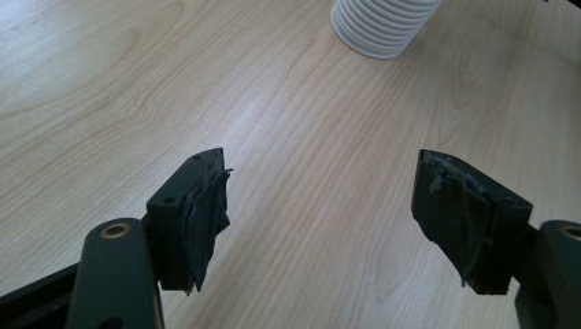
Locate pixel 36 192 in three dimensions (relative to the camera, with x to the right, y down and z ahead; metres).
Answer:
(-0.125, 0.014, 0.145)

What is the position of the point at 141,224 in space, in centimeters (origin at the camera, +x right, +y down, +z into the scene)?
(-3.5, 1.4, 7.0)

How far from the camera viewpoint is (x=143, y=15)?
0.21 metres

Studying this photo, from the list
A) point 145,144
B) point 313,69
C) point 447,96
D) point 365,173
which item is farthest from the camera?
point 447,96

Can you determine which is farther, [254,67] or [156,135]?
[254,67]

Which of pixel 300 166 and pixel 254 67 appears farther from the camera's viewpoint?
pixel 254 67

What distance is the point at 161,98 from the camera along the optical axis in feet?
0.60

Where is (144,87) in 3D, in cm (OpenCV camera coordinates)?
(-9.1, -4.8, 18.4)

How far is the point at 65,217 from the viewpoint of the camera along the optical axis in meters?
0.14

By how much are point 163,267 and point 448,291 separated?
0.565 ft

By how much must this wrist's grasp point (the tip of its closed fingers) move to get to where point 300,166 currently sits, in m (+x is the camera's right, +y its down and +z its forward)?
(-0.003, -0.001, 0.077)

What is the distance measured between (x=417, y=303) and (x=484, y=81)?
8.52 inches

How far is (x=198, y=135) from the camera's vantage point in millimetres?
180

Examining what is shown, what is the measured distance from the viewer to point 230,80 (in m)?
0.20

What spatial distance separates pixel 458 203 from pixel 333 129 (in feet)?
0.43

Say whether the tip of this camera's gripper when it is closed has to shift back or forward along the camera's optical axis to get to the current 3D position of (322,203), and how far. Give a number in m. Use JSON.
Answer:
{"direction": "forward", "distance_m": 0.069}

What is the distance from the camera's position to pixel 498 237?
0.07 m

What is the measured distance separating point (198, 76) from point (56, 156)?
9.2 cm

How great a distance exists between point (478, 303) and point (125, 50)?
10.74 inches

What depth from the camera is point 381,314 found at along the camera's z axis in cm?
16.2

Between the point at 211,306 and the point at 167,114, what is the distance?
112 millimetres

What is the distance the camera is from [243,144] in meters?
0.18

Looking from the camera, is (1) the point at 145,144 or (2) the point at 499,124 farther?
(2) the point at 499,124

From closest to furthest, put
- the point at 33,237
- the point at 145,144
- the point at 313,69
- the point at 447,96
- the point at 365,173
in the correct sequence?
the point at 33,237
the point at 145,144
the point at 365,173
the point at 313,69
the point at 447,96

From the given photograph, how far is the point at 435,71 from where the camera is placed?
0.26 m

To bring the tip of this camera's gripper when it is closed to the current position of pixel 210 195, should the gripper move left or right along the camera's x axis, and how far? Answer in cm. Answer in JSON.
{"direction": "left", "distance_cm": 3.3}

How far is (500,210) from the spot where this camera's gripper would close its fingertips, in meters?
0.06
